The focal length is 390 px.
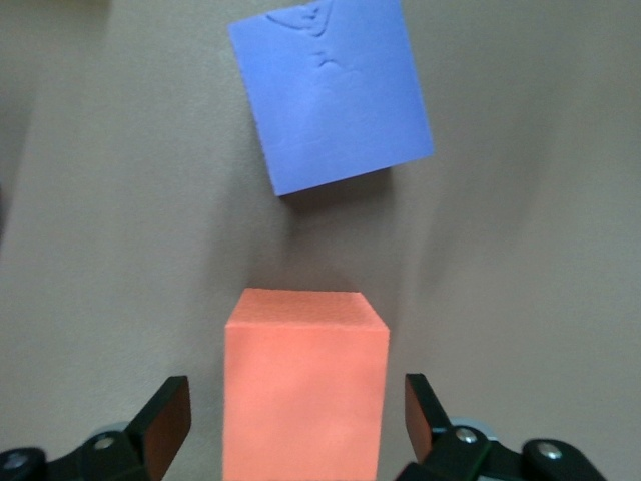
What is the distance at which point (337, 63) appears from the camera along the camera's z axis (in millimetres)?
133

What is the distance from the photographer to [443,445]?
0.333ft

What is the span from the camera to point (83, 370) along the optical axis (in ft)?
0.64

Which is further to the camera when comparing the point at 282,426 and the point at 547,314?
the point at 547,314

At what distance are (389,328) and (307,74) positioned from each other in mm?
133

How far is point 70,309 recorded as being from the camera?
0.625ft

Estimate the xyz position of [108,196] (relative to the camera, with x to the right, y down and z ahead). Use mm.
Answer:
(-104, -22, 187)

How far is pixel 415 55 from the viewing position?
7.56 inches

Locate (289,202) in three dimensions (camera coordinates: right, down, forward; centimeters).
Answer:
(-1.6, -2.0, 19.4)

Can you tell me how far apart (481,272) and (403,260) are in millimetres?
44

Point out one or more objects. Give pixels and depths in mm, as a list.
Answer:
- orange block [303, 386]: 145 mm

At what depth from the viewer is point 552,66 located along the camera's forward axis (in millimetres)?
198

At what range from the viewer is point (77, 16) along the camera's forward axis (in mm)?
177

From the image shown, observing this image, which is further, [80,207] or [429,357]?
[429,357]

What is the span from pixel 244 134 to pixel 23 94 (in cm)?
10.3

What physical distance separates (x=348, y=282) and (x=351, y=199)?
4.2 centimetres

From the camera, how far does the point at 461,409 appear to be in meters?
0.21

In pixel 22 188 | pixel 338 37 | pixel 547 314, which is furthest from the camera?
pixel 547 314
